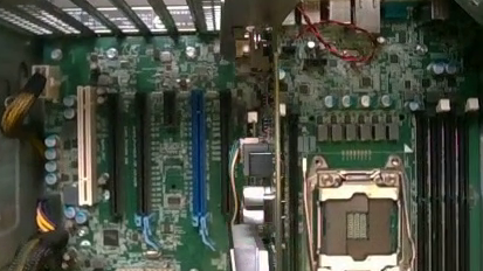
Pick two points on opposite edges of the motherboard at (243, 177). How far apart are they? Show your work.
True size ≈ 31.9 cm
Opposite edges: (43, 177), (477, 177)
Size in the image = 477 − 43 = 434 px
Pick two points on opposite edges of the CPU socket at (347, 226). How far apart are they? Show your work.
True size ≈ 7.4 cm
Opposite edges: (310, 226), (411, 226)
Size in the image = 411 − 310 = 101 px
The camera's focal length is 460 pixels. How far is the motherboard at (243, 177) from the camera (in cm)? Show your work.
Depth = focal length × true size / size in the image = 460 × 31.9 / 434 = 33.8 cm
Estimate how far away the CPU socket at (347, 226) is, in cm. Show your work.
Depth = focal length × true size / size in the image = 460 × 7.4 / 101 = 33.7 cm
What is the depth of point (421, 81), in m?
0.338
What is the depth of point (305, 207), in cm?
33.6
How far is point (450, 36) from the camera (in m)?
0.338
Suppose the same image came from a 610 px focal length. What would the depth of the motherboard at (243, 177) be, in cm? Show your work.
Depth = focal length × true size / size in the image = 610 × 31.9 / 434 = 44.8 cm
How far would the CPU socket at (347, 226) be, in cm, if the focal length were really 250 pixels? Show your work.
Depth = focal length × true size / size in the image = 250 × 7.4 / 101 = 18.3 cm
